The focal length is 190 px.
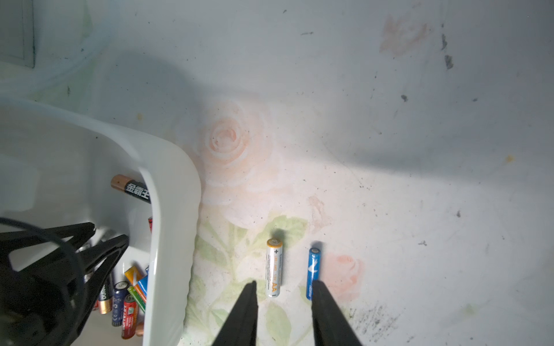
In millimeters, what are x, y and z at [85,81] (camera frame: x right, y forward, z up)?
(-193, 195, 90)

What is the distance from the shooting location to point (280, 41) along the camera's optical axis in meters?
0.153

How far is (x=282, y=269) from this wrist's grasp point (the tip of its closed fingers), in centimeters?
9.5

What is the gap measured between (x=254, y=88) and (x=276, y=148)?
0.050m

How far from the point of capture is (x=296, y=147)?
0.538ft

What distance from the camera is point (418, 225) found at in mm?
155

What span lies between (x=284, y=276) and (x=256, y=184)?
8.7 cm

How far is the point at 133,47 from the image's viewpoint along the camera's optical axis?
17.8 cm

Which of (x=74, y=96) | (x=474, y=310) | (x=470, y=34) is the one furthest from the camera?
(x=74, y=96)

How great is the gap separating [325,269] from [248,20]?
207mm

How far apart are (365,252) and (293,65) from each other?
157mm

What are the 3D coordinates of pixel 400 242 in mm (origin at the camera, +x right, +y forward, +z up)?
(100, 160, -49)

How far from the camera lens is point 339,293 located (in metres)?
0.178

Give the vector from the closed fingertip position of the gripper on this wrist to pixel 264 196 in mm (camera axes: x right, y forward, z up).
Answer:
(-13, 81, 34)

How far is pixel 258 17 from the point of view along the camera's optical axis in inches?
6.03

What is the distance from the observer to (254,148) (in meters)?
0.171

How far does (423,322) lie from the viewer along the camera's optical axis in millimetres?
168

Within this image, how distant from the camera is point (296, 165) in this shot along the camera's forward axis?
166mm

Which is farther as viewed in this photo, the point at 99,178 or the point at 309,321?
the point at 99,178

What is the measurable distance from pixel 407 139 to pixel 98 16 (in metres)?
0.289

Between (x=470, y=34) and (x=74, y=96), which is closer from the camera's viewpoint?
(x=470, y=34)

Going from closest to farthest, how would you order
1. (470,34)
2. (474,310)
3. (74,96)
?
(470,34) → (474,310) → (74,96)

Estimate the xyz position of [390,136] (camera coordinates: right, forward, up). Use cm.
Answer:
(8.6, 14.9, 2.9)

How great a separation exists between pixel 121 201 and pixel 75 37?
0.510 feet

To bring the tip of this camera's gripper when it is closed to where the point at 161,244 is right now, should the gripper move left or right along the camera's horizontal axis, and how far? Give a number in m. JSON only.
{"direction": "left", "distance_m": 0.078}

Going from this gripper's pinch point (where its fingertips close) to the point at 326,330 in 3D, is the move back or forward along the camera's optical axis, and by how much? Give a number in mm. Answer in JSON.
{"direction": "back", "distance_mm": 30}
